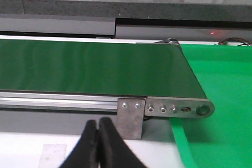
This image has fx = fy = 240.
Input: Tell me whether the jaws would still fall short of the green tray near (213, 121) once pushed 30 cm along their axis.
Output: no
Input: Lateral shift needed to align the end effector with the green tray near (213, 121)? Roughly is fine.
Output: right 17 cm
